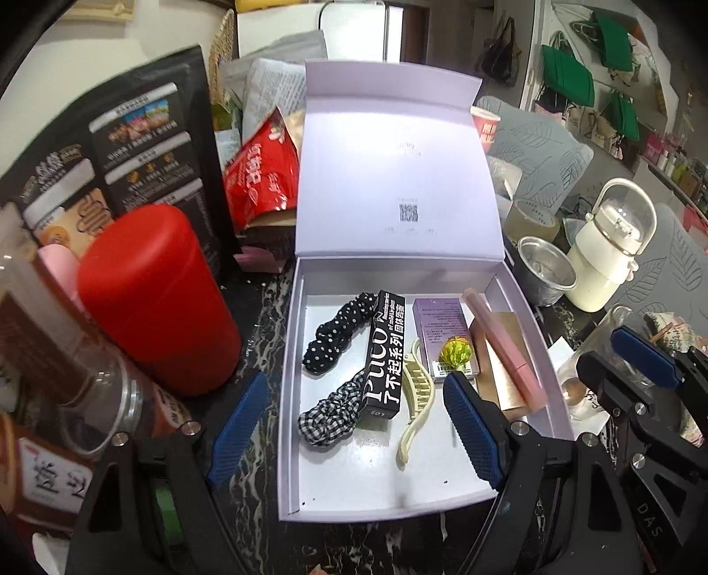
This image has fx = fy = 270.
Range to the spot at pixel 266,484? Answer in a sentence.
It's about 173 millimeters away.
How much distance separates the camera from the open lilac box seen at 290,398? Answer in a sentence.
Its depth is about 185 millimeters.
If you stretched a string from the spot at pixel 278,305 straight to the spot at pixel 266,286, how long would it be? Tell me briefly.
34 millimeters or so.
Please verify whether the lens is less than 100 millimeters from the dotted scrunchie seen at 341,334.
nope
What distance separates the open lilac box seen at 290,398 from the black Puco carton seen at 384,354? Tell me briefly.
About 78 millimeters.
